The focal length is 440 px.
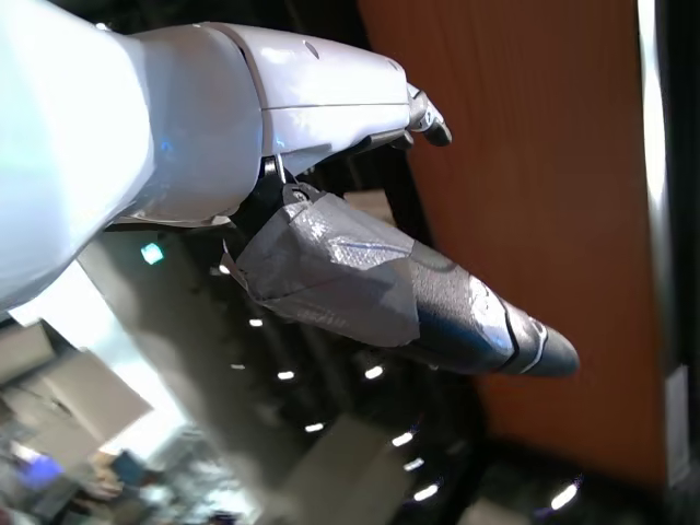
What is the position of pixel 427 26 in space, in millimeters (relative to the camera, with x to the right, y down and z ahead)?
(63, -221, 402)

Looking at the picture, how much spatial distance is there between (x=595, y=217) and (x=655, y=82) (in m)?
0.122

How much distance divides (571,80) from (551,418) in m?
0.481

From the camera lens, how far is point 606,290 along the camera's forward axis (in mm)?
442

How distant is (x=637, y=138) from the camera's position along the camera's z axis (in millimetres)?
340

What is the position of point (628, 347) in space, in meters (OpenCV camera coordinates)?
(0.291, 0.091, 0.466)

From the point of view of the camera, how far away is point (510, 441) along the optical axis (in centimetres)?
72.1

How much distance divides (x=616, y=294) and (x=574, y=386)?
0.178 meters

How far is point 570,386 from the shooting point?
1.849 feet

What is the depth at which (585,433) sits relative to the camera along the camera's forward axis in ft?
1.961

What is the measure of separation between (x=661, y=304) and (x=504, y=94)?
250 mm

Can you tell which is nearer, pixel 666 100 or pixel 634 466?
pixel 666 100

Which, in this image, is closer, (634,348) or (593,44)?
(593,44)

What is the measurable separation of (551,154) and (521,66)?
0.083m

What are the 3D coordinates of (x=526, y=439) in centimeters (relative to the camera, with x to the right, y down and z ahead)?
(27.0, 28.5, 69.7)

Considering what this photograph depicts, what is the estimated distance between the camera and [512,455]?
2.325 feet

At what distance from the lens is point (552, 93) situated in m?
0.363

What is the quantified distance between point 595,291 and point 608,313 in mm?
29

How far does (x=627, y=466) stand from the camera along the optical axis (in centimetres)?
57.9

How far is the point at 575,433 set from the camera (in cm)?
61.2
